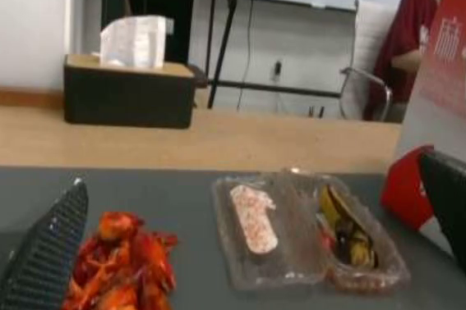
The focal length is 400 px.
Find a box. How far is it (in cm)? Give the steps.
Location: (103, 95)
Endpoints: (64, 88), (194, 95)
Size in the image = sqrt((194 - 64)**2 + (95 - 88)**2) = 130 px
True size ~ 22.5 cm
Distance from the camera = focal length * true size / size in the image = 400 * 22.5 / 130 = 69.2 cm
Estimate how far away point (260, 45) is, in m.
3.009
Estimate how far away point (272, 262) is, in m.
0.430
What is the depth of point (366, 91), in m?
2.147
